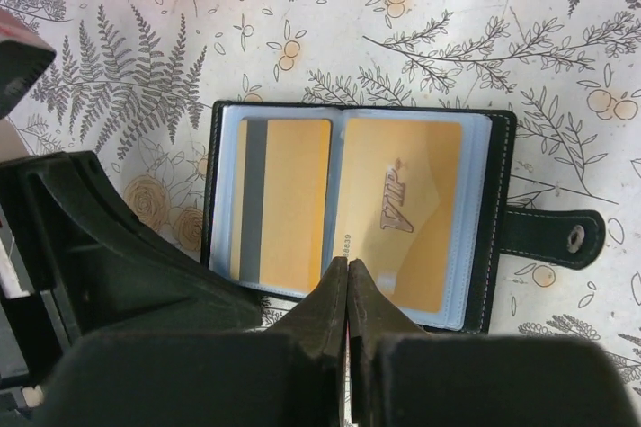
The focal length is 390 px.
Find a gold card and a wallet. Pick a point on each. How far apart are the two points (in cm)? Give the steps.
Gold card: pixel (401, 156), depth ≈ 17.8 cm
Wallet: pixel (367, 183), depth ≈ 18.3 cm
Offset across the image ≈ 1.9 cm
Depth offset = 18.3 − 17.8 = 0.5 cm
Straight-line distance = √(offset across the image² + depth offset²) = √(1.9² + 0.5²) = 2.0 cm
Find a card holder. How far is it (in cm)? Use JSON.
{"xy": [514, 231], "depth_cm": 17.1}
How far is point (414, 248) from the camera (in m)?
0.176
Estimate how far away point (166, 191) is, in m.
0.239
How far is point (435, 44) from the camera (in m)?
0.183
